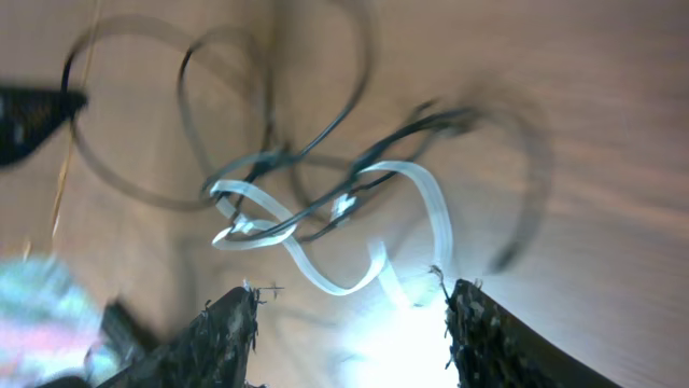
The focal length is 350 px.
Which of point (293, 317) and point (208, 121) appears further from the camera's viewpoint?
point (208, 121)

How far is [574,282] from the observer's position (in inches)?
9.81

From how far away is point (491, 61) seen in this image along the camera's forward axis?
11.42 inches

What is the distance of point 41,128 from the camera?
278 millimetres

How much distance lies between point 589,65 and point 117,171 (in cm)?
73.2

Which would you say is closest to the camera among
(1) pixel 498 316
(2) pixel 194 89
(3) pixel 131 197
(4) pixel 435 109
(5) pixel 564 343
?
(1) pixel 498 316

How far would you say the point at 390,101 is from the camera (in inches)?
13.41

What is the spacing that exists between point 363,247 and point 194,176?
30.3 centimetres

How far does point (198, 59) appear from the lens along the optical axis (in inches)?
20.78

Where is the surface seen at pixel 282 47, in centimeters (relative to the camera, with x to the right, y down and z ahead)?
(-7.2, -17.8, 42.9)

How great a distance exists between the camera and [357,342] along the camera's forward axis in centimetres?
34.7

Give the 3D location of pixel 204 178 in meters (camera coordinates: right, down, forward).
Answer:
(-0.199, -0.020, 0.504)

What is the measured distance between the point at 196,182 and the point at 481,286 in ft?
1.347

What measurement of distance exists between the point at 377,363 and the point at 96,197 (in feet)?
2.196

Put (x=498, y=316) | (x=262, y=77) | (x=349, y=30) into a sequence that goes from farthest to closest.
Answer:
(x=262, y=77) → (x=349, y=30) → (x=498, y=316)

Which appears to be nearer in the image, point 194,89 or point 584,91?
point 584,91

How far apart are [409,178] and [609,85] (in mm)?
162

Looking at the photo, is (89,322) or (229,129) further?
(89,322)

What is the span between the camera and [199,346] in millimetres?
64

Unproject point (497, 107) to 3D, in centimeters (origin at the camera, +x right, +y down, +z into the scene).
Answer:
(12.8, -7.0, 28.5)

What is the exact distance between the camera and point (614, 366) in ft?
0.769

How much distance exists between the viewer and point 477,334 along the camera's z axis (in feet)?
0.244

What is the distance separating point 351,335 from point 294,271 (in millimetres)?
96
